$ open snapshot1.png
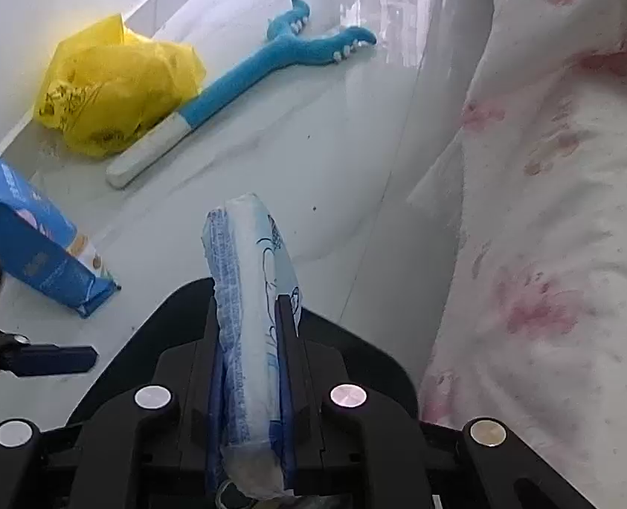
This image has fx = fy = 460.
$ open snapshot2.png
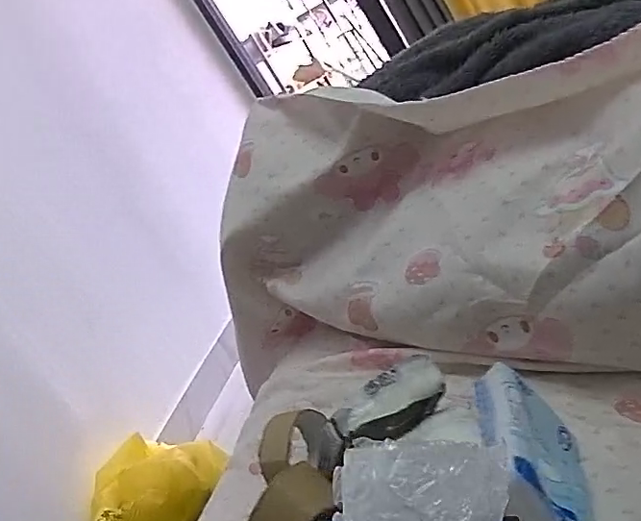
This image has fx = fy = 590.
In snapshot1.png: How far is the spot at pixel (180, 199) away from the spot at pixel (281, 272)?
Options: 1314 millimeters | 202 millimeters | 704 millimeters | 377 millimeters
704 millimeters
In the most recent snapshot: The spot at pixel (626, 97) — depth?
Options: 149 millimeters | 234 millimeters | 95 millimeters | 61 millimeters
234 millimeters
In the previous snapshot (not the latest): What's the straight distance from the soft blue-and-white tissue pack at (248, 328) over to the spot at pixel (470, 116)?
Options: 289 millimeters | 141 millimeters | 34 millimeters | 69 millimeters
289 millimeters
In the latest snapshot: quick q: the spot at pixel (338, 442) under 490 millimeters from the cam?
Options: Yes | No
Yes
